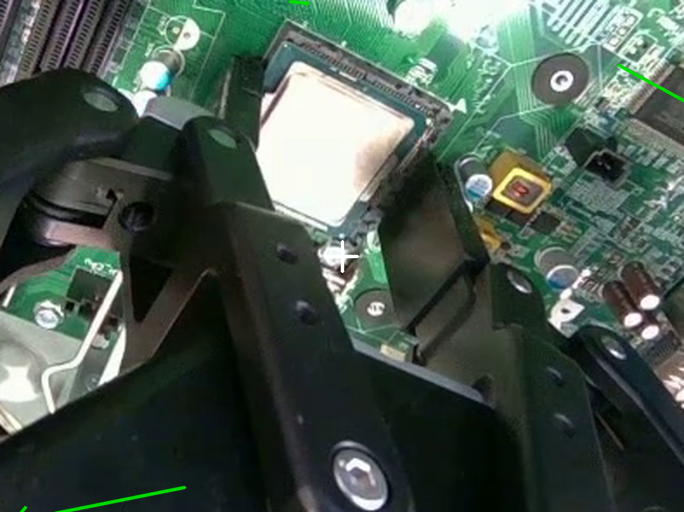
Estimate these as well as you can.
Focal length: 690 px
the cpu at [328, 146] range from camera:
149 millimetres
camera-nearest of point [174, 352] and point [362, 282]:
point [174, 352]
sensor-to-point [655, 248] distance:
182 millimetres
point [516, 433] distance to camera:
87 millimetres
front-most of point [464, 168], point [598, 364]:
point [598, 364]
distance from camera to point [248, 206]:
93 millimetres
